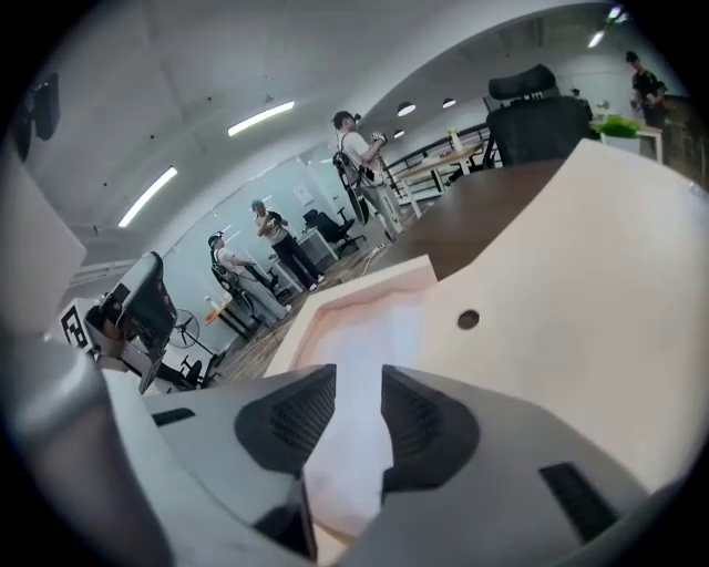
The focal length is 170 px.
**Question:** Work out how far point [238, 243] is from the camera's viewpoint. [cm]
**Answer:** The distance between the camera and point [238, 243] comes out to 296 cm.

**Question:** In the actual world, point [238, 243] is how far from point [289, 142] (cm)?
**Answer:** Measured in 3D, the distance from point [238, 243] to point [289, 142] is 257 cm.

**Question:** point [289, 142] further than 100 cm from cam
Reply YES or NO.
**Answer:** YES.

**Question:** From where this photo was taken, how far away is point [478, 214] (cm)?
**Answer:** Relative to the camera, point [478, 214] sits at a depth of 34 cm.

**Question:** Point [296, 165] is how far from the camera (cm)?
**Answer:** From where the picture was taken, point [296, 165] is about 323 cm away.

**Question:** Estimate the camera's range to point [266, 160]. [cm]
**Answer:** From the look of it, point [266, 160] is 288 cm from the camera.

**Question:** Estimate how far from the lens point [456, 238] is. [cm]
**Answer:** From the lens, point [456, 238] is about 32 cm away.

